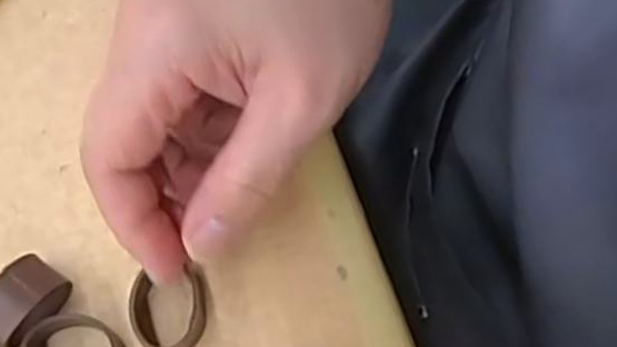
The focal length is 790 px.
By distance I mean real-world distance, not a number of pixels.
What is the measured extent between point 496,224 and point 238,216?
14.5 cm

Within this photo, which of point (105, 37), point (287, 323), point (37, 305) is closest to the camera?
point (37, 305)

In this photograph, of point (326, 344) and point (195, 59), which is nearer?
point (195, 59)

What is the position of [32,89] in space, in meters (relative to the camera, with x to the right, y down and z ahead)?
(-0.110, -0.034, 0.311)

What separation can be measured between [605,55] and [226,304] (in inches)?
5.98

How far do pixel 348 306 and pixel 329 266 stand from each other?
0.016 metres

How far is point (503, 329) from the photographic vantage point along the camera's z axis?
1.214ft

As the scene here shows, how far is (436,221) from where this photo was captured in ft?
1.284

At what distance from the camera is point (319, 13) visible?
24.1 cm

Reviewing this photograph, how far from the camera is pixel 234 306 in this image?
0.285 meters

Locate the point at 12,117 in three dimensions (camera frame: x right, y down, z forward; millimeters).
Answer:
(-117, -22, 307)

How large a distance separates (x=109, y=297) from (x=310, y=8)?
12.8 centimetres

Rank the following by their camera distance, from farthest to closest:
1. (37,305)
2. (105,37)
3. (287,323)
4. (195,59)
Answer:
1. (105,37)
2. (287,323)
3. (37,305)
4. (195,59)

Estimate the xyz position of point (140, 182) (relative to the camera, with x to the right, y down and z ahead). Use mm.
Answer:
(-53, 3, 247)

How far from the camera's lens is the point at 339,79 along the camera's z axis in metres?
0.247

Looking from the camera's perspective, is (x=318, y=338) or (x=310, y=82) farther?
(x=318, y=338)

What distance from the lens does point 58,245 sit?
28.9cm

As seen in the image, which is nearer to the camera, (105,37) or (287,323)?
(287,323)

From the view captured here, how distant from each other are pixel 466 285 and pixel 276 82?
0.180 metres

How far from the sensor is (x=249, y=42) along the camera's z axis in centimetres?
23.7

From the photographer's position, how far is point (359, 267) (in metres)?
0.292

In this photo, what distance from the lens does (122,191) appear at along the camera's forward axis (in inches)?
9.63

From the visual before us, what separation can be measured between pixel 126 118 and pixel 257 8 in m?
0.051
